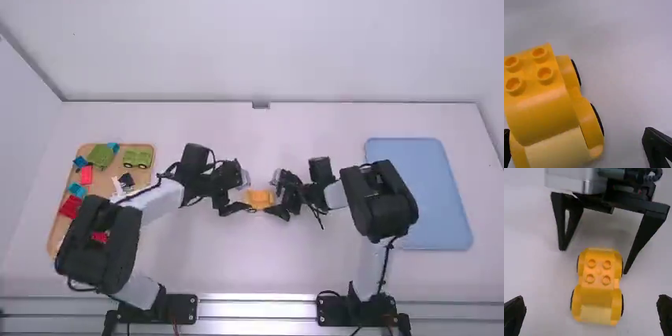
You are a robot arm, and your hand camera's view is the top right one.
In gripper coordinates, the offset from the fingertips to the car at pixel (545,105) is 1.7 cm to the left, 3.4 cm up and 1.3 cm back.
